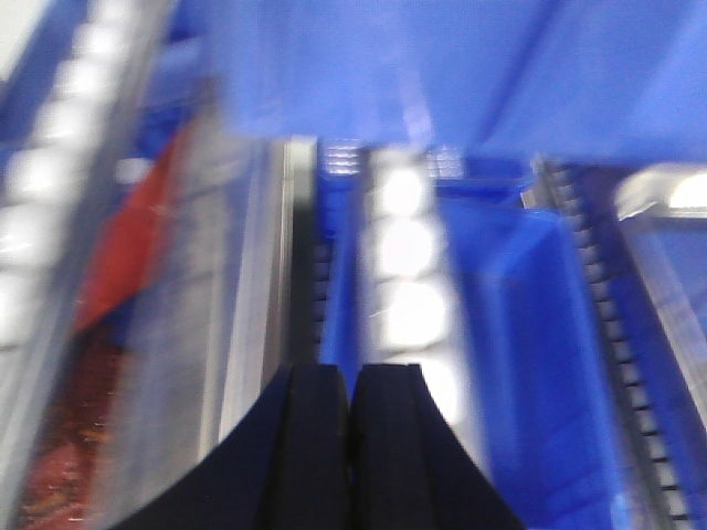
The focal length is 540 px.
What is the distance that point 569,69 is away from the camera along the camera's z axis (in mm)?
251

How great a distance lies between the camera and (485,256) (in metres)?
0.706

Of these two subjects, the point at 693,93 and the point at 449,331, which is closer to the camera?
the point at 693,93

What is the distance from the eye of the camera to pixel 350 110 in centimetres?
25.9

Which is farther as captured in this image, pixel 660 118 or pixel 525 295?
pixel 525 295

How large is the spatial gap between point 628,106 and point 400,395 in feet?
0.731

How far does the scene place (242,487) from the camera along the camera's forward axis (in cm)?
7.7

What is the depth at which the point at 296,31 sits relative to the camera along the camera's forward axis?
8.89 inches

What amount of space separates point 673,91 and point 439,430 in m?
0.240

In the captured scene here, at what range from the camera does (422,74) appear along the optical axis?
0.248 metres

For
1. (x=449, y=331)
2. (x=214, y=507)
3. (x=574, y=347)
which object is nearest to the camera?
(x=214, y=507)

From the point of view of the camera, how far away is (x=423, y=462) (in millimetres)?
85

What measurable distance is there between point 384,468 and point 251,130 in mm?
203

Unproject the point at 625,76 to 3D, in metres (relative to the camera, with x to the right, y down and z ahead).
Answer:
(0.131, -0.075, 0.253)

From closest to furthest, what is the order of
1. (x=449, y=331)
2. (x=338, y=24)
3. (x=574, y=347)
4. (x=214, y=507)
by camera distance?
(x=214, y=507) → (x=338, y=24) → (x=449, y=331) → (x=574, y=347)

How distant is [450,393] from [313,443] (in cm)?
25.4

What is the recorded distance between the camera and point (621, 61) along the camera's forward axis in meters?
0.248

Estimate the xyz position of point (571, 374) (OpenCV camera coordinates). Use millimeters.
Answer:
(296, 173, 703)

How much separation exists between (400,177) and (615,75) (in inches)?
7.44

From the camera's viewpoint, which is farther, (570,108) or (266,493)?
(570,108)

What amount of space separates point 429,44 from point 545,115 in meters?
0.073

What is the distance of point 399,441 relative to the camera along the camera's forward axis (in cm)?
9.0

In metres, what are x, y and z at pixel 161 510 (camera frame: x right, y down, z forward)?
(-0.023, 0.035, 0.070)
